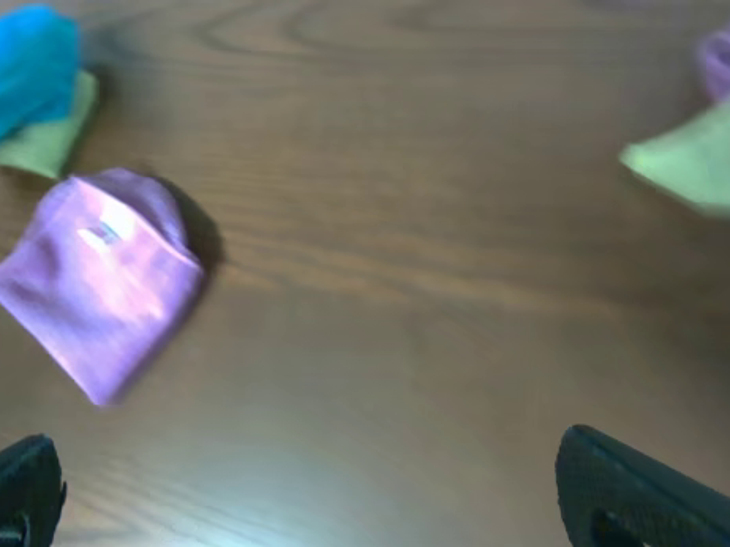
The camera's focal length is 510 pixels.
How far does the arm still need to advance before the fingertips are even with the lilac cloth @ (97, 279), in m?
0.274 m
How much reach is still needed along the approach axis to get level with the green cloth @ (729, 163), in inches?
8.6 in
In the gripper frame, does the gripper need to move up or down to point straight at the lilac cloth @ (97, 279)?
Down
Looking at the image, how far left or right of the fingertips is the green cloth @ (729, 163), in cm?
24.3 cm to the right
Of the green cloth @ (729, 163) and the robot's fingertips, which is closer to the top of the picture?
The green cloth @ (729, 163)
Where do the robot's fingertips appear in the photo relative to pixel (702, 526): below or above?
Above
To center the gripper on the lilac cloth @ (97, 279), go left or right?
Left
